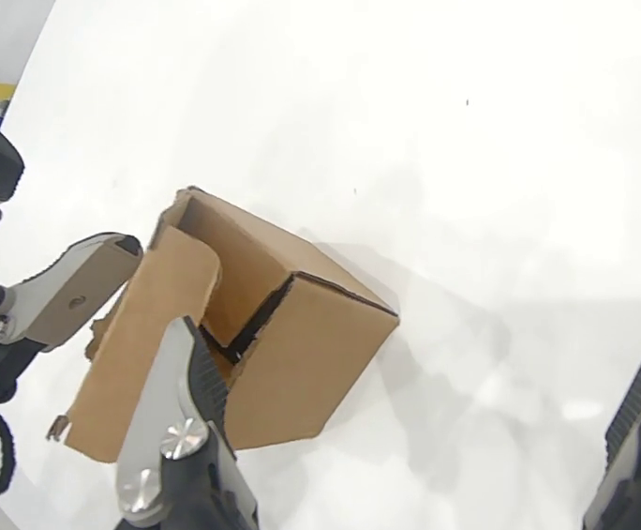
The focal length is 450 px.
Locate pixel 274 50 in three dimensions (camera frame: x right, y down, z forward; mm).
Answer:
(-30, -153, 340)

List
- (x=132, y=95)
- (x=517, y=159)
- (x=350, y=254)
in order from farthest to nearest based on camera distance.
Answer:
(x=132, y=95), (x=350, y=254), (x=517, y=159)

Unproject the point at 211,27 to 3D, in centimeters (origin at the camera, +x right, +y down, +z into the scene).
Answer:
(-8.6, -19.4, 39.8)

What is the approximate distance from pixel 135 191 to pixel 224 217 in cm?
24.1

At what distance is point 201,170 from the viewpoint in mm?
350

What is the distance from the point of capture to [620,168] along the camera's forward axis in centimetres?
17.8

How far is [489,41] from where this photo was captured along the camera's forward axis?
0.772 feet

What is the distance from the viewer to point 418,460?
0.20 m

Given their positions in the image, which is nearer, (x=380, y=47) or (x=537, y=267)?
(x=537, y=267)

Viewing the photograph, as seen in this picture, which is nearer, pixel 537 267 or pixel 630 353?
pixel 630 353

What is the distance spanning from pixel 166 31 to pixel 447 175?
0.33 metres

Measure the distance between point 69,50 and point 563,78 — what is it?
55.1 cm

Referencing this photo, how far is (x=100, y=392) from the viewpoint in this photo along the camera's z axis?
0.18 meters

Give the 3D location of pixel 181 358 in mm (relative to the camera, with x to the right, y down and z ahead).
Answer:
(-30, 21, 106)

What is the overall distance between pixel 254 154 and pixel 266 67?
69 mm

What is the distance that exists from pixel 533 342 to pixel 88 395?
17.7cm

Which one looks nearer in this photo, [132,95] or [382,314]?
[382,314]

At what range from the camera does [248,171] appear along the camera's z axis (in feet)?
1.05

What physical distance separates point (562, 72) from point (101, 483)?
380 millimetres

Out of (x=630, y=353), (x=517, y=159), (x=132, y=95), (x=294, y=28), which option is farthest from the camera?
(x=132, y=95)

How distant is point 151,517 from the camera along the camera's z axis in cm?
7.9

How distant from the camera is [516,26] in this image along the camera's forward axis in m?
0.23

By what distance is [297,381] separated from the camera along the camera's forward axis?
19.2 centimetres
